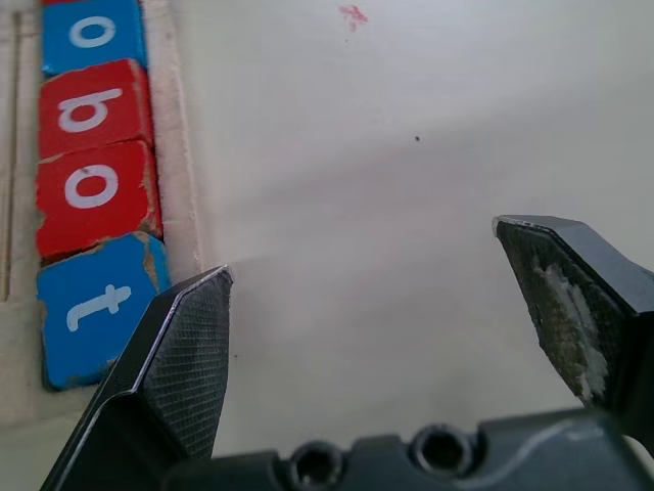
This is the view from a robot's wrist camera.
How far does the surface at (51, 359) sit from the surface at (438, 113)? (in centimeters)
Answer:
13.8
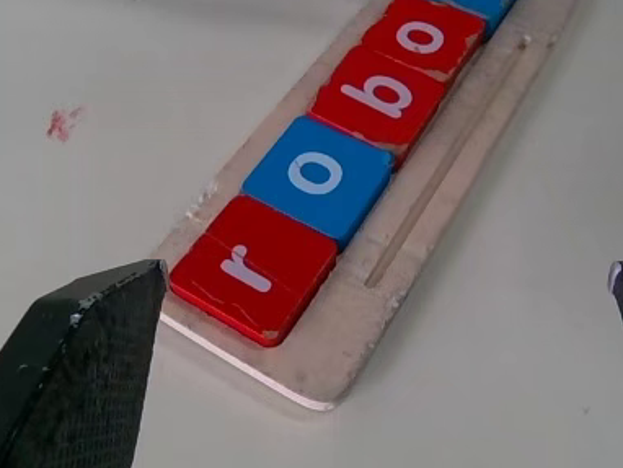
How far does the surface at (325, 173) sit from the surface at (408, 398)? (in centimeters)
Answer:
6.1
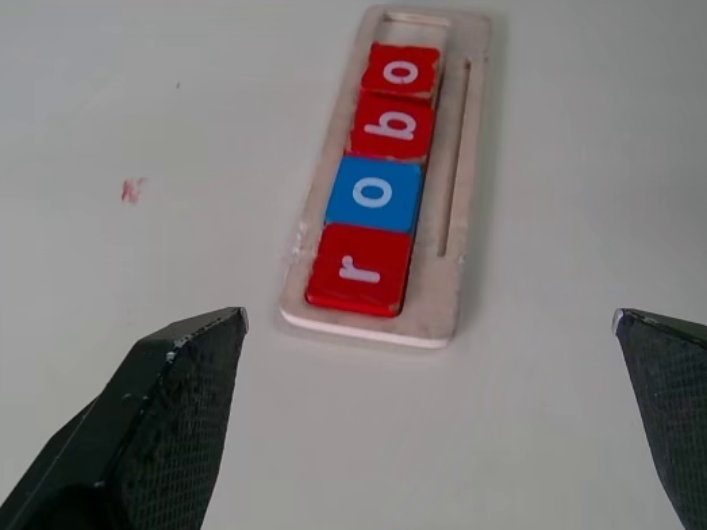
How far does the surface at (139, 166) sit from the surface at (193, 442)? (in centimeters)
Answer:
16.0
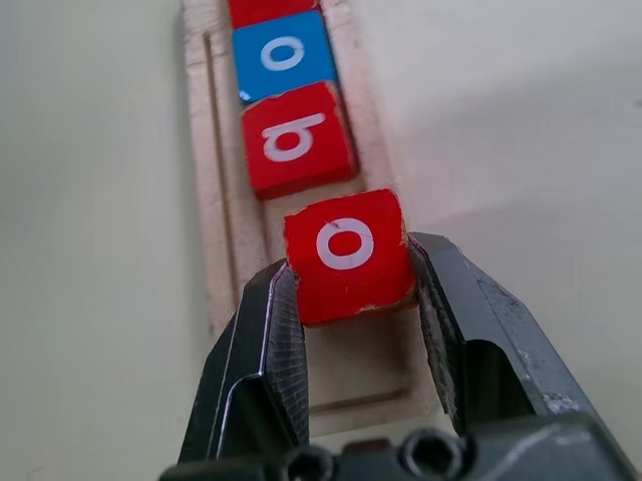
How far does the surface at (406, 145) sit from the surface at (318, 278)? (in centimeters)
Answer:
5.6
